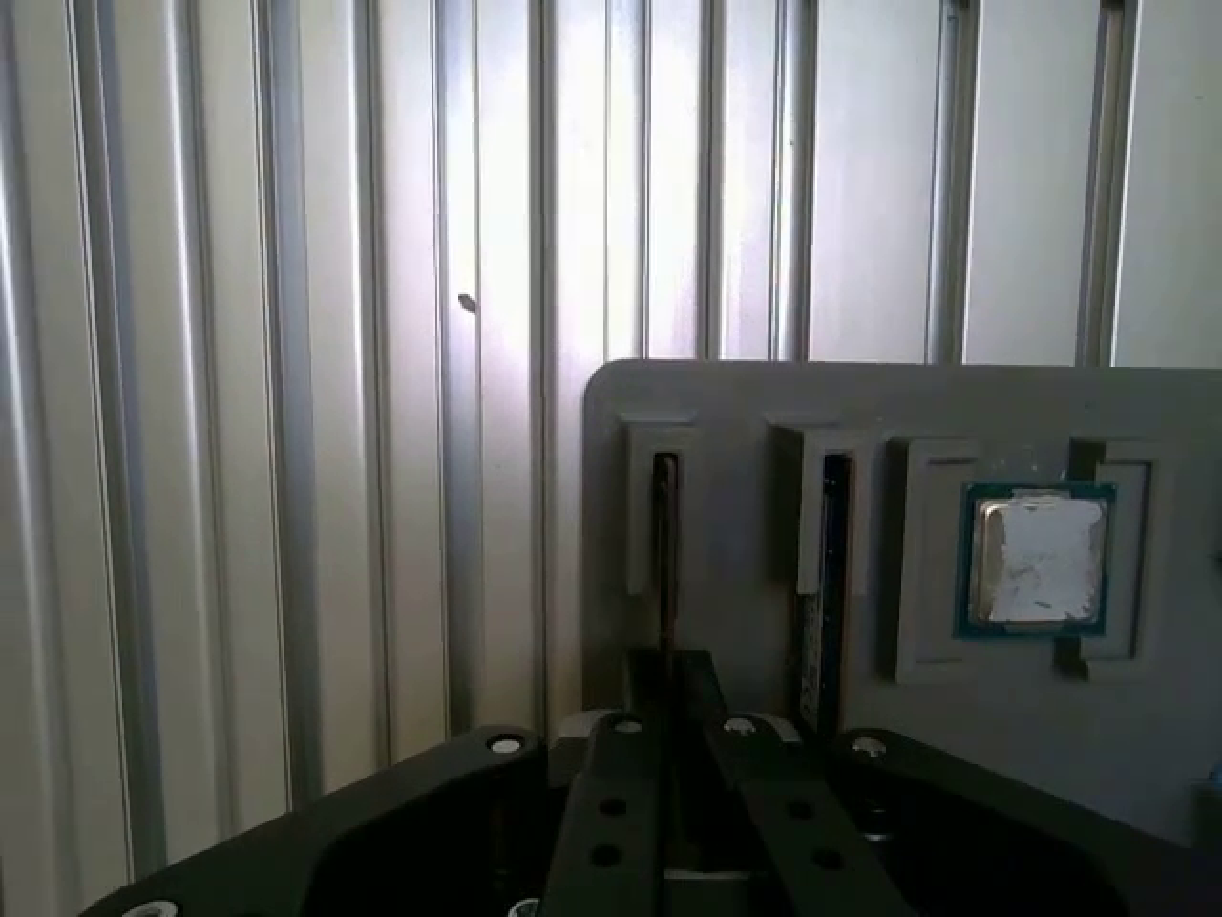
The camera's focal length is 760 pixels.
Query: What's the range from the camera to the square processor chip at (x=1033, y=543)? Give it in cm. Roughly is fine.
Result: 17 centimeters
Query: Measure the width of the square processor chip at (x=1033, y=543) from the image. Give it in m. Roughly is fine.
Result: 0.03 meters
